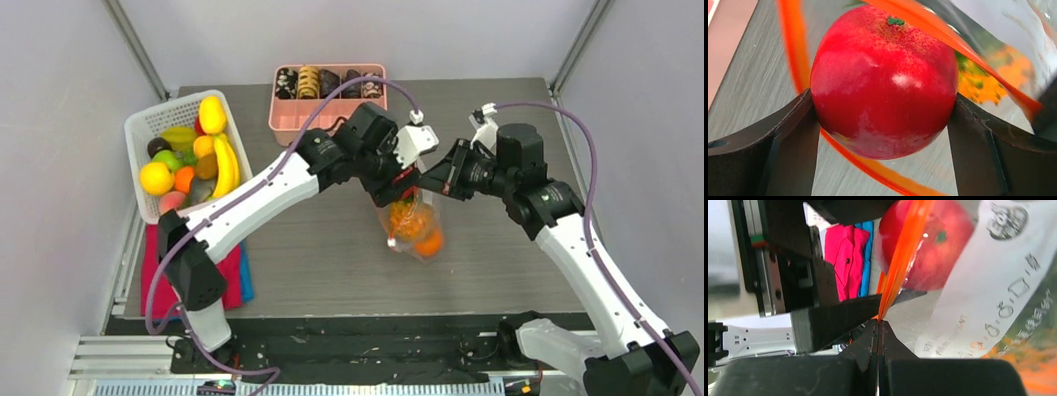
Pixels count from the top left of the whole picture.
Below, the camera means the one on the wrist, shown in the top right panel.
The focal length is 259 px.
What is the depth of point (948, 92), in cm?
11.8
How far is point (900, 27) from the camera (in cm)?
11.7
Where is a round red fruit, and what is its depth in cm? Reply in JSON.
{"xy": [884, 79], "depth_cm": 10.4}
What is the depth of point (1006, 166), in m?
0.07
